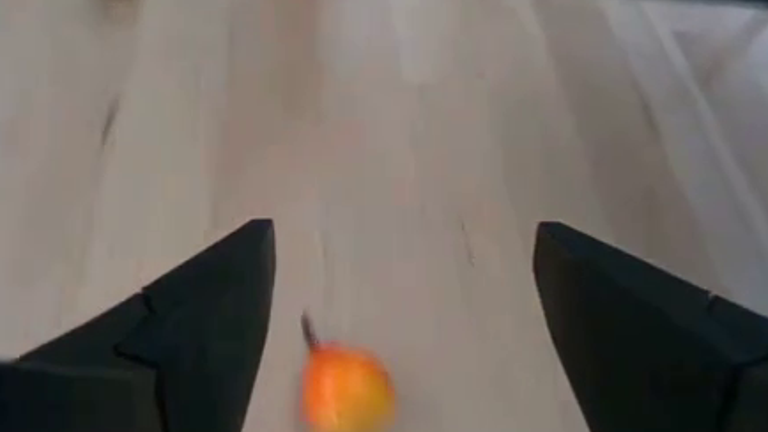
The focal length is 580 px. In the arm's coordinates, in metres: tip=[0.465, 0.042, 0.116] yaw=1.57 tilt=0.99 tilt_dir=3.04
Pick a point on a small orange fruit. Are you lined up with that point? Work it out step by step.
Small orange fruit: pixel (345, 392)
Going straight down, the gripper lands at: (341, 383)
Offset right in the image ≈ 0.002 m
Offset up in the image ≈ -0.003 m
Image right, in the arm's axes = (cos(yaw), sin(yaw)) = (cos(1.57), sin(1.57)) = (0.001, 1.000)
Image up, in the arm's axes = (-sin(yaw), cos(yaw)) = (-1.000, 0.001)
Move = offset right × image right + offset up × image up = 0.002 × (0.001, 1.000) + (-0.003) × (-1.000, 0.001) = (0.003, 0.002) m
Target = tip + move = (0.465, 0.042) + (0.003, 0.002) = (0.468, 0.044) m
Distance to move = √(0.003² + 0.002²) = 0.004 m
Lined up (within 0.02 m)? 0.004 < 0.02, so yes
